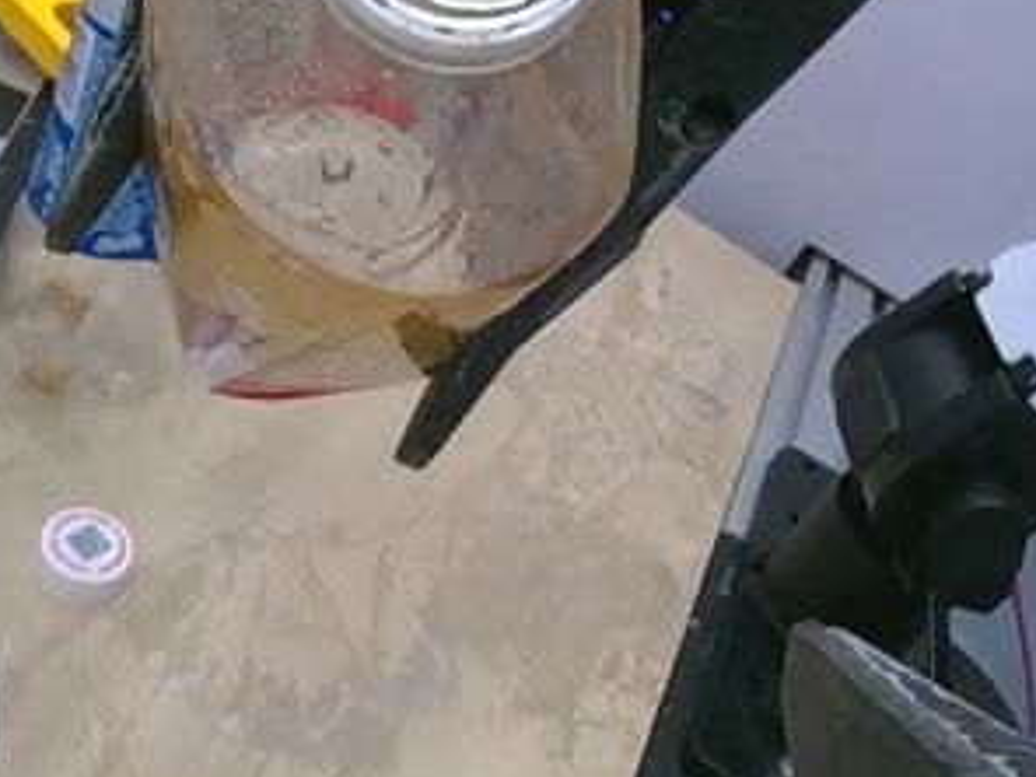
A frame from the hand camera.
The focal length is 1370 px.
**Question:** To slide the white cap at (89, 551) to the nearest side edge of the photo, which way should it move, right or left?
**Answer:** left

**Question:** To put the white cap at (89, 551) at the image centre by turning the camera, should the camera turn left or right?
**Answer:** left

